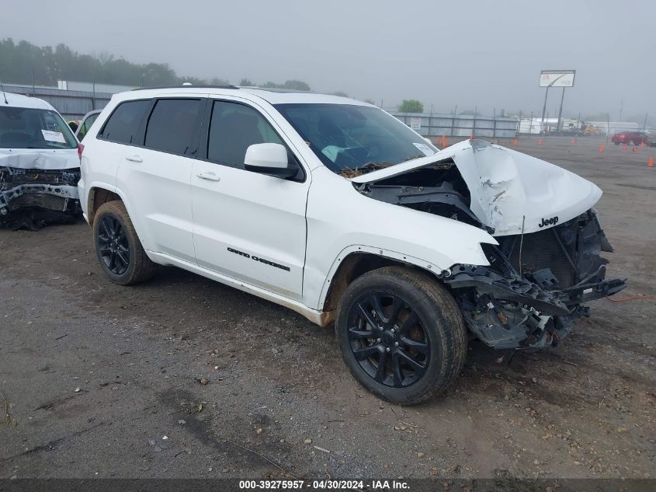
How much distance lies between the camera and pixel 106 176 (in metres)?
5.29

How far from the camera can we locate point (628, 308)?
16.8 ft

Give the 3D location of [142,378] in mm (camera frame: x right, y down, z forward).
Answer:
(-1288, 922, 3752)

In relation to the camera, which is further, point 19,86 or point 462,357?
point 19,86

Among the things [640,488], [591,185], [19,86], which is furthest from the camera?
[19,86]

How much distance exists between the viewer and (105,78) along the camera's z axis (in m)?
34.9

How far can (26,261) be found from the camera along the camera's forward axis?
6.39 m

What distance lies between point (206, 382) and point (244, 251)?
100 cm

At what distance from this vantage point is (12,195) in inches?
289

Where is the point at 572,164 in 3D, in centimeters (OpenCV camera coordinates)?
(993, -331, 2195)

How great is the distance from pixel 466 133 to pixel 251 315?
3541 cm

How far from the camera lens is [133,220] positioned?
506 cm

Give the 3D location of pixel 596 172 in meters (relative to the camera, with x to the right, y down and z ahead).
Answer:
(8.95, -2.43, 18.02)

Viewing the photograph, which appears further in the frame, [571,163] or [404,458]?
[571,163]

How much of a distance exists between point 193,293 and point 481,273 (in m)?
3.24

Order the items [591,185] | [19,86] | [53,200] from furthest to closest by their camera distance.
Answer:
[19,86]
[53,200]
[591,185]

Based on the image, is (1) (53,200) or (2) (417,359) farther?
(1) (53,200)

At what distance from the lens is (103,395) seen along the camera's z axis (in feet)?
11.6

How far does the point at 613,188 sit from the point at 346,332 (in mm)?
12497

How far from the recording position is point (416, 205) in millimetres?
3441

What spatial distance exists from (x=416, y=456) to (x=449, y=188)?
5.35 feet

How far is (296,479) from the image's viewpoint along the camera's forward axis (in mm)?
2809

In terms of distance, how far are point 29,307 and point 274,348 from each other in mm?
2454
